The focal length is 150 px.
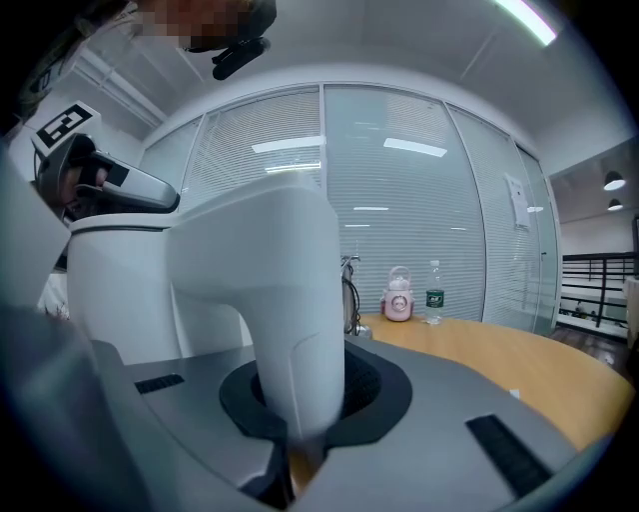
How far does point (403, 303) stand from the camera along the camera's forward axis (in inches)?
18.98

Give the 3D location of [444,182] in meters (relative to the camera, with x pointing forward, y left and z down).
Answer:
(0.710, -0.750, -0.446)

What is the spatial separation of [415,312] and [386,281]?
243mm

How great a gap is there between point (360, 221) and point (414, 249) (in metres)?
0.321

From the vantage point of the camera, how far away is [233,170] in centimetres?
79.1

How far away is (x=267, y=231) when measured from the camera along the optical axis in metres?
0.055

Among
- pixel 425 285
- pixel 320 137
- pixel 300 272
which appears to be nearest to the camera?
pixel 300 272

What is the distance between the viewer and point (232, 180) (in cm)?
78.9

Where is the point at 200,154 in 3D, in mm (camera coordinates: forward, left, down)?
(809, 898, -751)

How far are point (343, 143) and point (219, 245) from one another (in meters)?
0.983

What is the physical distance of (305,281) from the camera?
0.184 feet

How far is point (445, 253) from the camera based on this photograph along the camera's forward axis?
698mm

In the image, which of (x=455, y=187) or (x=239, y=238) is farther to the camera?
(x=455, y=187)

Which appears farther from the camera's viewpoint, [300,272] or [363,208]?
[363,208]

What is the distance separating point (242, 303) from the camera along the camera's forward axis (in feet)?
0.189

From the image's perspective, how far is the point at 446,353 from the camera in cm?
25.3

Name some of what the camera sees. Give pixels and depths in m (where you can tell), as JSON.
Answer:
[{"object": "water bottle", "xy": [433, 289]}, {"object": "pink container", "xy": [398, 298], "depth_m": 0.489}, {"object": "handle", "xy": [399, 270], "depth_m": 0.519}]

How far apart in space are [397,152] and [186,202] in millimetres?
1407
